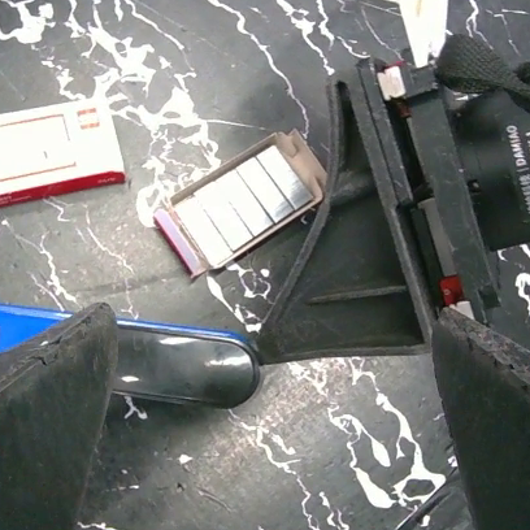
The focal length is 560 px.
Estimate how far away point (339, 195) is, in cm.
19.6
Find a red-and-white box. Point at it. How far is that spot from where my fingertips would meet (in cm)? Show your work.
Where the fingertips would meet: at (273, 320), depth ≈ 14.9 cm
Red-and-white box: at (38, 153), depth ≈ 25.7 cm
Forward = object depth - fingertip depth = 25.7 - 14.9 = 10.8 cm
Right of the fingertips ≈ -11.0 cm
Down from the fingertips ≈ -6.3 cm
Total distance = √(forward² + right² + down²) = √(10.8² + (-11.0)² + (-6.3)²) = 16.7 cm
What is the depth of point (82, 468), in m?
0.125
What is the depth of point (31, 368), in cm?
10.1
